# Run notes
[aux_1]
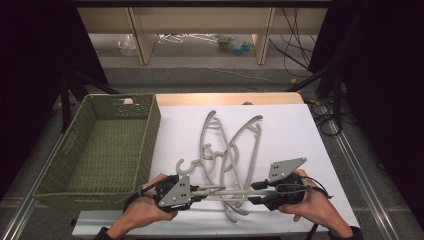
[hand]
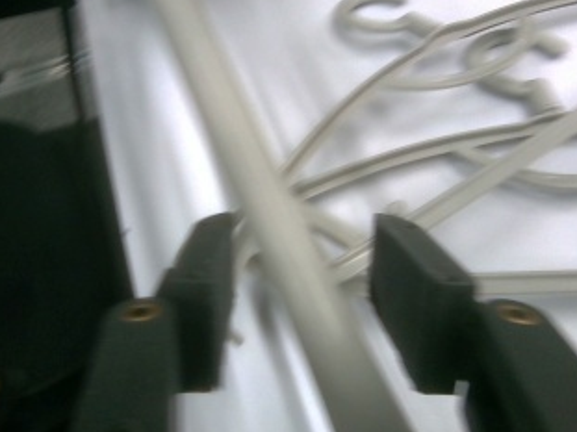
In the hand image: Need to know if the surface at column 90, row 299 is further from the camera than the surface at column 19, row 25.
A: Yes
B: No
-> B
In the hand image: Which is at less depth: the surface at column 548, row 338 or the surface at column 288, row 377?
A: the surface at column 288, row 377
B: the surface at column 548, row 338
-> B
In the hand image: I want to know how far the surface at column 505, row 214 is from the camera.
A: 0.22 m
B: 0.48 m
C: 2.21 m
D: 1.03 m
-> A
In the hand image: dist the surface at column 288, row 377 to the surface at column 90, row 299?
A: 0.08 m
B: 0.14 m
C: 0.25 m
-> B
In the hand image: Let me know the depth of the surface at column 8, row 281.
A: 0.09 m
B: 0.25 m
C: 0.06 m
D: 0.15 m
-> B
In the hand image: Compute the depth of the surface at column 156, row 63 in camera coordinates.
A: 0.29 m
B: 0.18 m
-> A
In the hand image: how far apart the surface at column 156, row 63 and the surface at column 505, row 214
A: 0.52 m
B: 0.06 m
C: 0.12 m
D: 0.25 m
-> D
